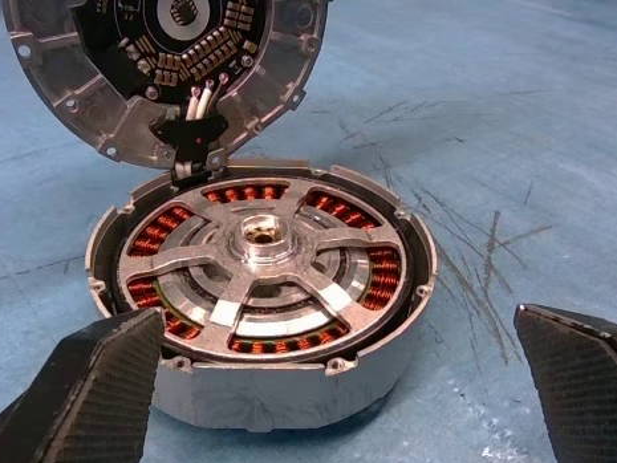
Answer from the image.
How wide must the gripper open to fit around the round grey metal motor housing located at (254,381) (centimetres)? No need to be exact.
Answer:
That'd be about 8 cm.
